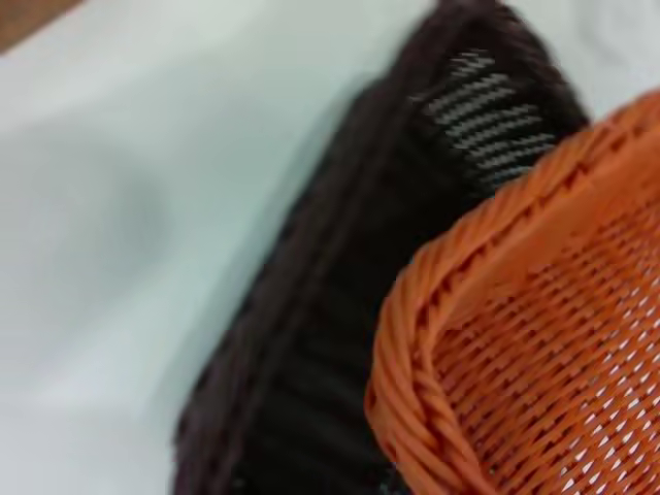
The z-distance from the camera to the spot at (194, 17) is 0.315 m.
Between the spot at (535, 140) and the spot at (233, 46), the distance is 0.205 m.
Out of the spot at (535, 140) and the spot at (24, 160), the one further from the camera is the spot at (535, 140).
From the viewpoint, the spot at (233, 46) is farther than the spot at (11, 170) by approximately 0.066 m.
